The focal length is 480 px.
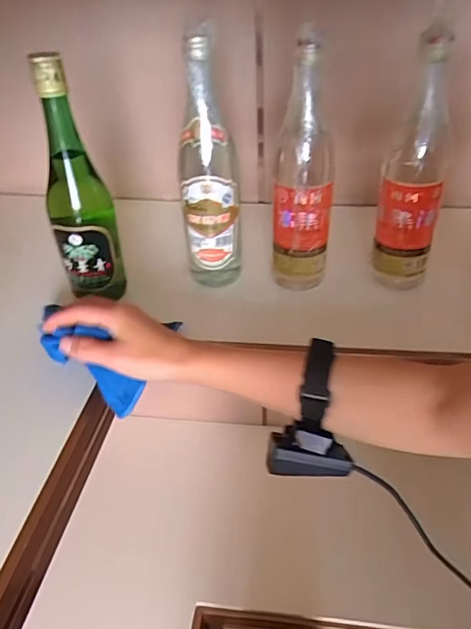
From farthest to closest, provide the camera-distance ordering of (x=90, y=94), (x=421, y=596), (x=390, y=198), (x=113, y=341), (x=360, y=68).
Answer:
1. (x=90, y=94)
2. (x=421, y=596)
3. (x=360, y=68)
4. (x=390, y=198)
5. (x=113, y=341)

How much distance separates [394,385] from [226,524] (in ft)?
1.887

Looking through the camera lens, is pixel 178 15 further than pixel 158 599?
No

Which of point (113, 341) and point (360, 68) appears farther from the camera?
point (360, 68)

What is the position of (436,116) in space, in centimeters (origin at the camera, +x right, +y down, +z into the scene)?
(20.2, -19.8, 48.5)

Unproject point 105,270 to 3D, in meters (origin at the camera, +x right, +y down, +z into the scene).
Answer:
(-0.148, -0.050, 0.549)

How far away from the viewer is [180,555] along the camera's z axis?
2.696 ft

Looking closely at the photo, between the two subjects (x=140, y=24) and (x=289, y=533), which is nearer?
(x=140, y=24)

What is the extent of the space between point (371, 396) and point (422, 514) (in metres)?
0.515

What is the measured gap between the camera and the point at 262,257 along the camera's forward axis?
87.5cm

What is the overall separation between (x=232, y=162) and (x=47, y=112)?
0.192m

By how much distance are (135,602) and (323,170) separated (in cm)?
74.0

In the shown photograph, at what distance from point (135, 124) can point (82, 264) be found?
1.601 feet

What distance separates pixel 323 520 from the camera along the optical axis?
83.1cm

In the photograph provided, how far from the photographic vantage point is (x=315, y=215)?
0.529 meters

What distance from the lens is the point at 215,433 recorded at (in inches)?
32.82

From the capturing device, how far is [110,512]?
819mm

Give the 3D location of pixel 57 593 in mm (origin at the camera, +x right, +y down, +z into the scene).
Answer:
(-288, 450, 778)

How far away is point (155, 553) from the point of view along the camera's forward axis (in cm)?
81.7

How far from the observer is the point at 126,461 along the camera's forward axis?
827 mm

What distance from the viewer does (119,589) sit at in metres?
0.803

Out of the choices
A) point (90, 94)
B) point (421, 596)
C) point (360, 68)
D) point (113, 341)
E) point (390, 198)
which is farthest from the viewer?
point (90, 94)

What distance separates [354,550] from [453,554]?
0.154m
